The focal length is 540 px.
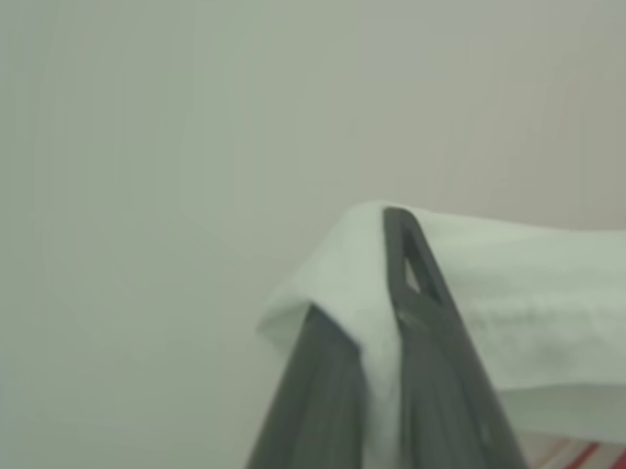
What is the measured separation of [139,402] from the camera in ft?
0.84

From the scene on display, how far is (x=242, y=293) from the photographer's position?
0.26 m

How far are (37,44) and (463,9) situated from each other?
0.686ft

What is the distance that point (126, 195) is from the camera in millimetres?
248

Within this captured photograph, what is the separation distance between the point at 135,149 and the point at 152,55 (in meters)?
0.05

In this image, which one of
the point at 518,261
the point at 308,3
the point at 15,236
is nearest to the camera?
the point at 518,261

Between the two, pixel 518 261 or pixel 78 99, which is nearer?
pixel 518 261

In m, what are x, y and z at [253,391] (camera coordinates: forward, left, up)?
(0.270, 0.029, -0.078)

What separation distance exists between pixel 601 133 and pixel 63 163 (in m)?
0.29

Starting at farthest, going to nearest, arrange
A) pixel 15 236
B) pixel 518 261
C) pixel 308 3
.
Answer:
pixel 308 3, pixel 15 236, pixel 518 261

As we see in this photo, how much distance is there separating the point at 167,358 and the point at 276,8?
0.591 ft

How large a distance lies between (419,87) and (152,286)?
0.17m

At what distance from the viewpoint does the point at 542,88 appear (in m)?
0.29

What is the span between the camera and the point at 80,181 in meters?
0.24

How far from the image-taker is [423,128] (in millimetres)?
274

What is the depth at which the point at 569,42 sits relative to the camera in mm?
285

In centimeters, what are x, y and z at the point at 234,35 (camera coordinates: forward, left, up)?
(26.1, 3.9, 9.8)

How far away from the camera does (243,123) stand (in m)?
0.26

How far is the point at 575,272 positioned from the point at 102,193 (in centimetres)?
19.9

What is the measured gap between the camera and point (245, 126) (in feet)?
0.84

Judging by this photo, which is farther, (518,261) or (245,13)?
(245,13)

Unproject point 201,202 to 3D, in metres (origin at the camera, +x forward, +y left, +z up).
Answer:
(0.256, 0.053, 0.016)
